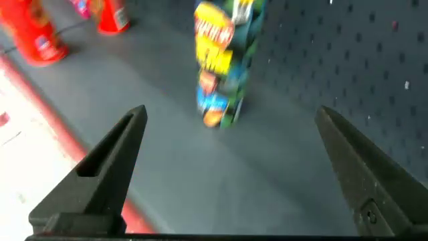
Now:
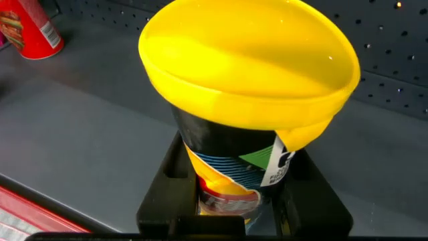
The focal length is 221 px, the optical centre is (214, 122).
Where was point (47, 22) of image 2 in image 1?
[123, 7]
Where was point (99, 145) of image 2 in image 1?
[122, 106]
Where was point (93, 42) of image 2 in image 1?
[150, 30]
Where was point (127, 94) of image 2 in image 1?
[158, 75]
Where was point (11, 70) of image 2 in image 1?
[87, 37]
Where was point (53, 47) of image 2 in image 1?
[121, 27]
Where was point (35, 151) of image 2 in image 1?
[80, 97]
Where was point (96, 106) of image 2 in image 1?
[132, 78]
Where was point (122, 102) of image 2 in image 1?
[152, 80]
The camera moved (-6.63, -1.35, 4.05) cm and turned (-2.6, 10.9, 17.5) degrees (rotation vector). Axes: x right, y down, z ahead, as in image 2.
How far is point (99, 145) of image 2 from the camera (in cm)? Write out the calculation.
Match in image 1: (122, 106)
Lens distortion: small
Corrected for the turn = (122, 106) rotated by (2.6, -10.9, -17.5) degrees = (66, 132)
Disparity in x = 66 − 99 = -33 px
Pixels from centre = 66 − 214 = -148 px
Depth = (focal length × move right − pixels from centre × move ahead) ÷ disparity = (221 × (-6.63) − (-148) × 4.05) ÷ (-33) = (-1465.23 − (-599.4)) ÷ (-33) = -865.83 ÷ (-33) = 26.2 cm
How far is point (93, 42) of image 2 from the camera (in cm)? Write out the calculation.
Match in image 1: (150, 30)
Lens distortion: small
Corrected for the turn = (150, 30) rotated by (2.6, -10.9, -17.5) degrees = (70, 42)
Disparity in x = 70 − 93 = -23 px
Pixels from centre = 70 − 214 = -144 px
Depth = (focal length × move right − pixels from centre × move ahead) ÷ disparity = (221 × (-6.63) − (-144) × 4.05) ÷ (-23) = (-1465.23 − (-583.2)) ÷ (-23) = -882.03 ÷ (-23) = 38.3 cm
